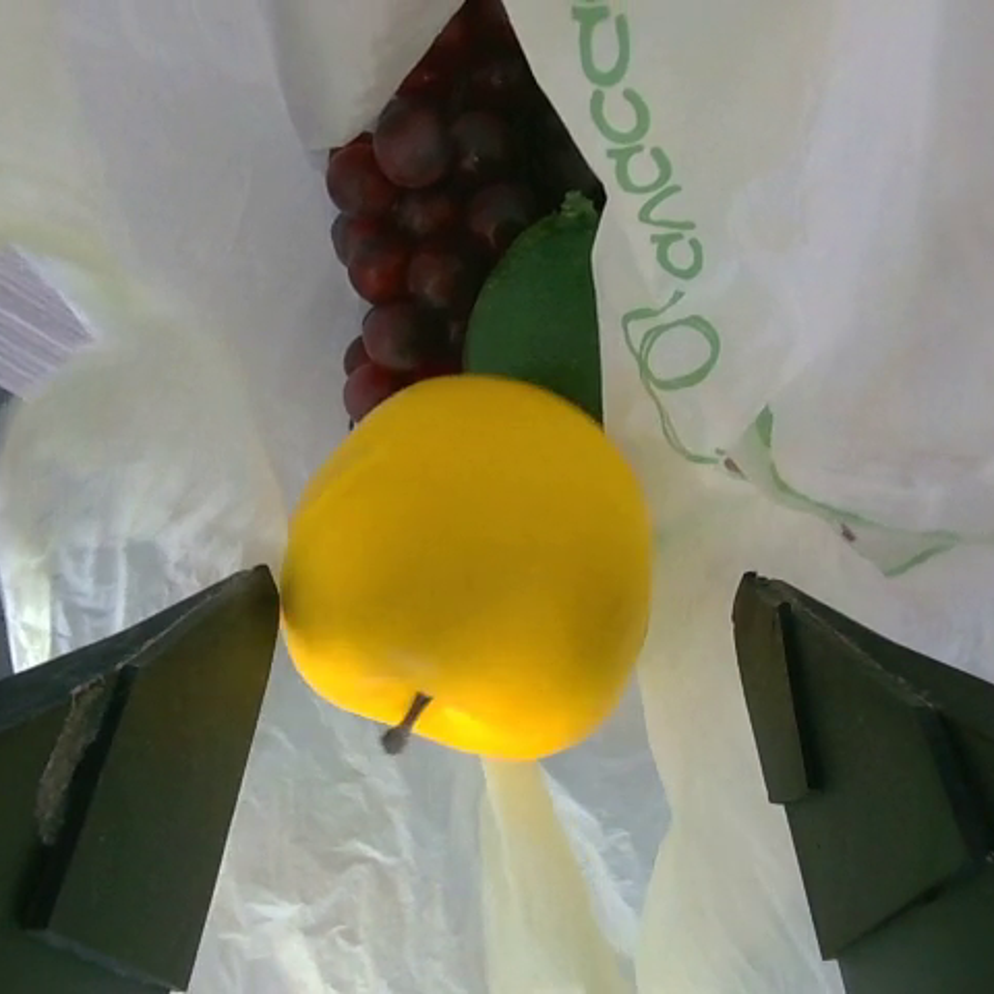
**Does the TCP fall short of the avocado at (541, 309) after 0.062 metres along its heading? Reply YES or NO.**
YES

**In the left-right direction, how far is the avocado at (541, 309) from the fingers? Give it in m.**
Estimate: 0.007 metres right.

